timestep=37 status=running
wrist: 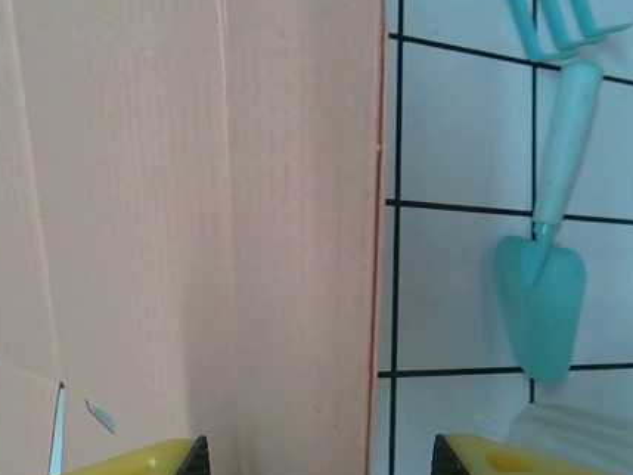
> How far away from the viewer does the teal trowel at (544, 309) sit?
Looking through the camera, the teal trowel at (544, 309) is about 36.5 centimeters away.
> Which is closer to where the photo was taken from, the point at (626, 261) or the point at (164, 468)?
Of the point at (626, 261) and the point at (164, 468), the lower depth value goes to the point at (164, 468).
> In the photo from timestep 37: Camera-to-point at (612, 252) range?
The photo places the point at (612, 252) at a depth of 40.2 centimeters.
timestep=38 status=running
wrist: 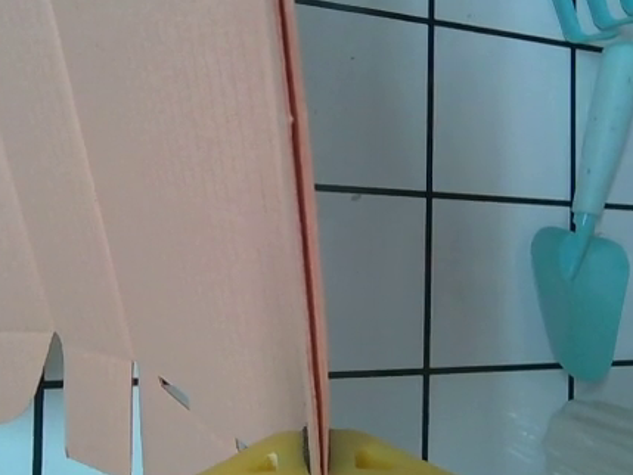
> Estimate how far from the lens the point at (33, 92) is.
From the viewpoint of this photo, the point at (33, 92) is 18.6 centimeters away.
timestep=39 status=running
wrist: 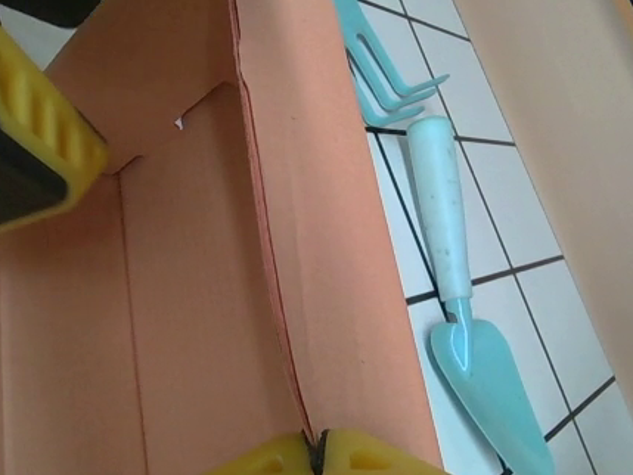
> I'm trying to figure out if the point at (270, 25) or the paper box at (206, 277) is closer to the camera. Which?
Between the point at (270, 25) and the paper box at (206, 277), the lens is nearest to the point at (270, 25).
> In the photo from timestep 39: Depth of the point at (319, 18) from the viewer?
Relative to the camera, the point at (319, 18) sits at a depth of 13.5 centimeters.
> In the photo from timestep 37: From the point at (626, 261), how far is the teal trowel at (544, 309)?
The real-world distance between the point at (626, 261) and the teal trowel at (544, 309) is approximately 8.8 centimeters.
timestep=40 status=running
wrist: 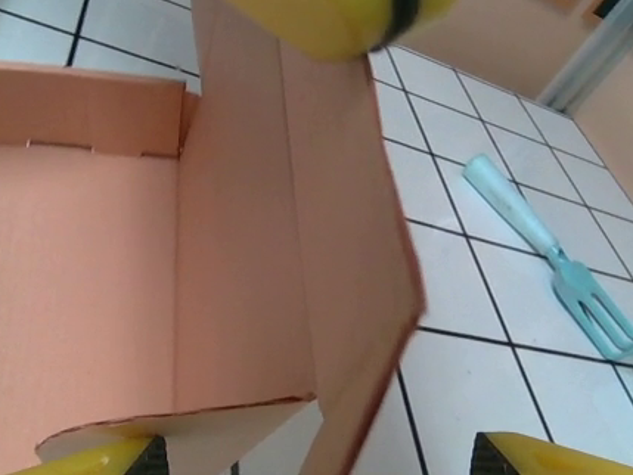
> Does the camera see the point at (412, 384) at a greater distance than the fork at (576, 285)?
No.
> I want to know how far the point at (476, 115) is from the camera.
The point at (476, 115) lies at roughly 63.1 centimeters from the camera.
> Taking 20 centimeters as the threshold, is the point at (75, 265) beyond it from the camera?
Yes.
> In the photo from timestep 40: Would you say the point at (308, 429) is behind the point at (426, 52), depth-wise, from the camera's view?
No.
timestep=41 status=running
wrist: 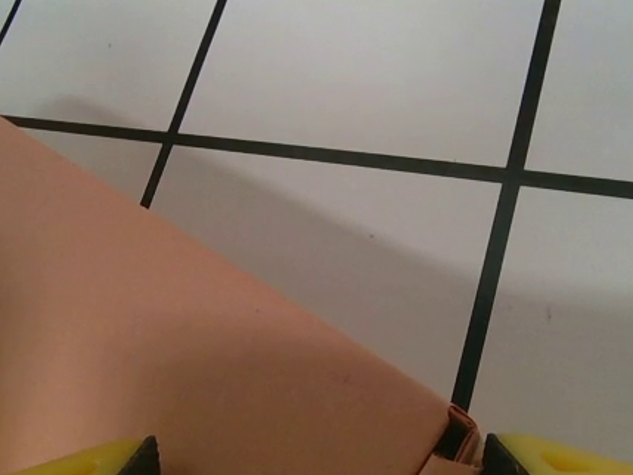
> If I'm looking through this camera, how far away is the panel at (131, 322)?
The panel at (131, 322) appears at a camera distance of 10.8 centimeters.
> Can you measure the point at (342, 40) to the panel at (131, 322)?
The point at (342, 40) and the panel at (131, 322) are 10.0 centimeters apart.
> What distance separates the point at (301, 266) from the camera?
The camera sees the point at (301, 266) at a depth of 14.5 centimeters.
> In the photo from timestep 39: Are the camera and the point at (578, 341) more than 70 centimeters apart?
No.
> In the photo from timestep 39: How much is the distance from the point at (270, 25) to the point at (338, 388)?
The point at (270, 25) and the point at (338, 388) are 7.2 centimeters apart.
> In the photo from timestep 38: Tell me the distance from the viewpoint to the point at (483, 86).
The photo places the point at (483, 86) at a depth of 34.6 centimeters.
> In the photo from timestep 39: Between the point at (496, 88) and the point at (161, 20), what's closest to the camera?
Looking at the point at (496, 88) and the point at (161, 20), the camera sits closer to the point at (161, 20).
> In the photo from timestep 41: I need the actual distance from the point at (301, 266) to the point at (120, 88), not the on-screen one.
distance from the point at (301, 266) to the point at (120, 88) is roughly 9.5 centimeters
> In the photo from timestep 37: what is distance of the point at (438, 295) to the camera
The photo places the point at (438, 295) at a depth of 35.0 centimeters.
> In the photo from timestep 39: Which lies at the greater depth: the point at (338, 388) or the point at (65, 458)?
Comparing how far the point at (338, 388) and the point at (65, 458) are from the camera, the farther is the point at (65, 458).
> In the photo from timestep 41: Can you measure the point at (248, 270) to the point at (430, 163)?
Between the point at (248, 270) and the point at (430, 163), the distance is 5.3 centimeters.
